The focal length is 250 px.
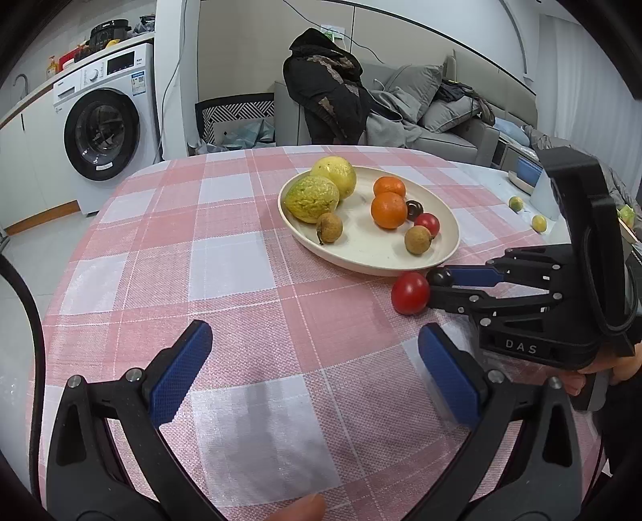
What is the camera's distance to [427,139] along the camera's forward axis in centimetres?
109.2

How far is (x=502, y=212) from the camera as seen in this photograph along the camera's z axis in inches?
13.31

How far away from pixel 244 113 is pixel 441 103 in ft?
4.235

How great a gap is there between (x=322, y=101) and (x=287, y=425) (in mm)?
939

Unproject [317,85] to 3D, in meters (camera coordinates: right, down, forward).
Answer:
(0.008, -0.637, 0.791)

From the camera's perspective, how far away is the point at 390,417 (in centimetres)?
12.2

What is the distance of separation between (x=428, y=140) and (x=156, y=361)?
1.360 m

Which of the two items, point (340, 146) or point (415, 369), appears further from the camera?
point (340, 146)

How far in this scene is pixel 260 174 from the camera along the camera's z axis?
35.4cm

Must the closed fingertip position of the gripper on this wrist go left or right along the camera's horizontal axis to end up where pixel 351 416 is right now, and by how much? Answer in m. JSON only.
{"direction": "right", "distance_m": 0.022}

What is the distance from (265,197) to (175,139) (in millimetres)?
1063

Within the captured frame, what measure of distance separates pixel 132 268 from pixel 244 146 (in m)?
1.402

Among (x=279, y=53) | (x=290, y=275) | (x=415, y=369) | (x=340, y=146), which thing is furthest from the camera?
(x=279, y=53)

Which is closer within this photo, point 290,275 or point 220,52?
point 290,275

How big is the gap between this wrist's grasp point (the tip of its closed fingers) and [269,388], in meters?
0.058

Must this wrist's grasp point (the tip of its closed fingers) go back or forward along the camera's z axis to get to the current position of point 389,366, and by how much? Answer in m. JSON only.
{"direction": "forward", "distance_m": 0.019}

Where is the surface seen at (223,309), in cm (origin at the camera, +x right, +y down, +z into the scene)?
(-7.0, 4.5, 17.6)

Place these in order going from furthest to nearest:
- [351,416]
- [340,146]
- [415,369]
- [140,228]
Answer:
[340,146] > [140,228] > [415,369] > [351,416]

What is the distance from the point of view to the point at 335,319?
178 mm

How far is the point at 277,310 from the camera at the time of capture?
0.594 feet

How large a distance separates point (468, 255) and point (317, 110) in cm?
79.4

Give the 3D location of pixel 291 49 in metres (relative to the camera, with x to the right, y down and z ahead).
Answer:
(-0.107, -0.910, 0.831)

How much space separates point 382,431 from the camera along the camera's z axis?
11.6 centimetres

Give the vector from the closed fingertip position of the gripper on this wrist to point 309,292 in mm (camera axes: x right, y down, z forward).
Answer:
(-4, -2, 65)

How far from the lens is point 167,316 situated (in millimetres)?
164

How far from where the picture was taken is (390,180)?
28.6 centimetres
